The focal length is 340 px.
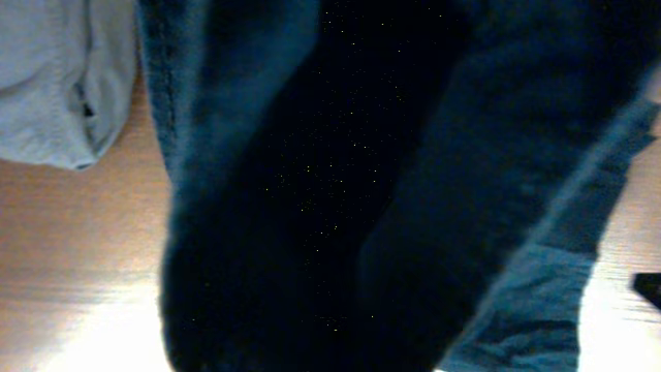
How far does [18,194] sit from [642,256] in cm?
59.6

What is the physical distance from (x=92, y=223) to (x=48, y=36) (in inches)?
6.35

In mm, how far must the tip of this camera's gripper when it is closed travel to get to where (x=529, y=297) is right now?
311

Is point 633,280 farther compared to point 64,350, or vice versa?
point 64,350

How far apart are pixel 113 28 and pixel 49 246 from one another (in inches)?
8.38

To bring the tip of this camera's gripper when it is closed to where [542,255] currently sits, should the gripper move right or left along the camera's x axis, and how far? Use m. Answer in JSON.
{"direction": "right", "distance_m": 0.206}

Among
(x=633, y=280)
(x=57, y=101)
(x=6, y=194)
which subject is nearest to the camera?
(x=57, y=101)

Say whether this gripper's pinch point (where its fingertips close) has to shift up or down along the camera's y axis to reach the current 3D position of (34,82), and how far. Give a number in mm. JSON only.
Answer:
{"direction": "up", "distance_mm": 116}

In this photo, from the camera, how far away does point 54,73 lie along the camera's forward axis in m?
0.260

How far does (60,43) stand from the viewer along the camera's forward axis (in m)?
0.259

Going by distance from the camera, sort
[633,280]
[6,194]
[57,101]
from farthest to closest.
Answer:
[6,194], [633,280], [57,101]

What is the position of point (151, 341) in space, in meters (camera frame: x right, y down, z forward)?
(-0.180, 0.154, 0.331)

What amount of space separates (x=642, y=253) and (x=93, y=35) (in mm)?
525

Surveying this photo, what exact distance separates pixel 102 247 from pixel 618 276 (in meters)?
0.499

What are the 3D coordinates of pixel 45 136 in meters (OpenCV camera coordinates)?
(-0.227, -0.039, 0.263)

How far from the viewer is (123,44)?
0.875 feet

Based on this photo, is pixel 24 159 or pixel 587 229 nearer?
pixel 24 159

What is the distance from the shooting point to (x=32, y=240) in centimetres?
31.5

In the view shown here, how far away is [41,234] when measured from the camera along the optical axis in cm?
31.4

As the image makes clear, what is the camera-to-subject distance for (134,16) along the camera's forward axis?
26.6 cm

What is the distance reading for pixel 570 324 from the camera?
329 millimetres

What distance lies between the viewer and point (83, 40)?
260mm

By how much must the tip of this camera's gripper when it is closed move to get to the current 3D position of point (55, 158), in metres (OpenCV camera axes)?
(-0.223, -0.056, 0.173)

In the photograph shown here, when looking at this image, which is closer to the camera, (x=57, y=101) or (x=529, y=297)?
(x=57, y=101)

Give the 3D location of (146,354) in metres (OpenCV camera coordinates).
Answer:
(-0.187, 0.169, 0.333)

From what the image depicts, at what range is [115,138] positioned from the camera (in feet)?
0.987

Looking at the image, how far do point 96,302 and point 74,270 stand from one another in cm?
3.7
